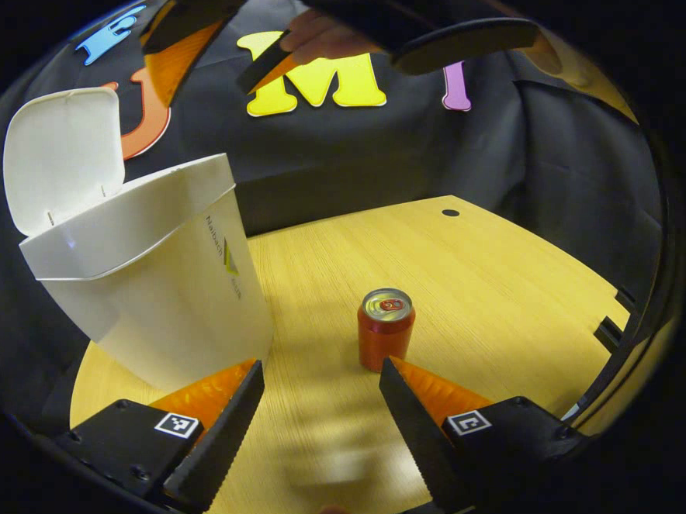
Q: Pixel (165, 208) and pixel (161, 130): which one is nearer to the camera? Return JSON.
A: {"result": "pixel (165, 208)"}
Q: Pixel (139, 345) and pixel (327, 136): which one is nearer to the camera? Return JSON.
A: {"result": "pixel (139, 345)"}
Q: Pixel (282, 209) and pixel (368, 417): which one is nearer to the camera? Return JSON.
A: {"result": "pixel (368, 417)"}
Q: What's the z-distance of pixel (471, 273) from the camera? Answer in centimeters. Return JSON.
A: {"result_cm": 43.1}
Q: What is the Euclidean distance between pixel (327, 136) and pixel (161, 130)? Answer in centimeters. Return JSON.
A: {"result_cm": 38.1}
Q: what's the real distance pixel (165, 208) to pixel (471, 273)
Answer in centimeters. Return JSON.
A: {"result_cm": 47.6}
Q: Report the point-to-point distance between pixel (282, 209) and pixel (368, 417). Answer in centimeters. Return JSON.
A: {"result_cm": 52.8}
